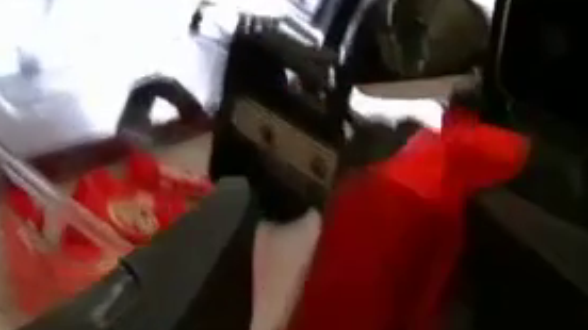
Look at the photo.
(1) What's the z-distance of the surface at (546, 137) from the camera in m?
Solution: about 0.169 meters
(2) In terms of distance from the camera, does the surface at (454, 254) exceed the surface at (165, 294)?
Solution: yes
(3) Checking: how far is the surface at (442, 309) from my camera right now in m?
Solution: about 0.111 meters
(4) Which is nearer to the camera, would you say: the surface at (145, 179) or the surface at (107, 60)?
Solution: the surface at (145, 179)
